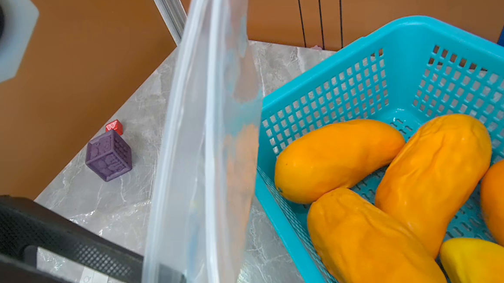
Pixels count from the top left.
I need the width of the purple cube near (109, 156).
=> About 8 cm.
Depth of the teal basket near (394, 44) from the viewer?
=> Estimated at 34 cm.
